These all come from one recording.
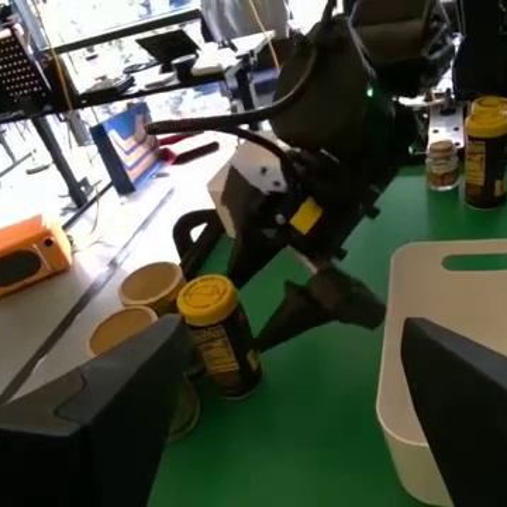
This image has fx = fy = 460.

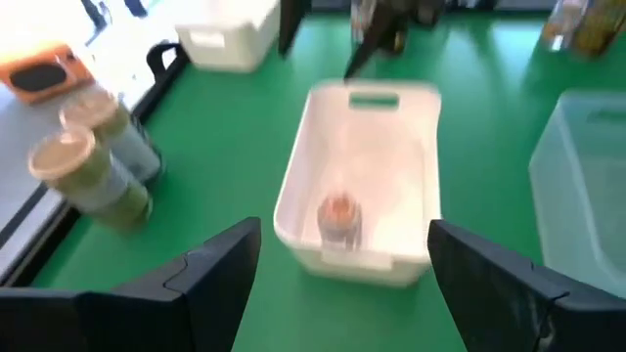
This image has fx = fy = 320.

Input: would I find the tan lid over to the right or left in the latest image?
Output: left
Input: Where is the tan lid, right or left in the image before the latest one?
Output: left
